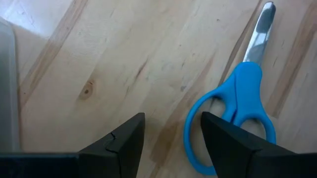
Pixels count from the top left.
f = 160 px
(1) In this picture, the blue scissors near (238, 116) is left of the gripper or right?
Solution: Right.
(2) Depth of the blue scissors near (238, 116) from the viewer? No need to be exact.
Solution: 10 centimetres.
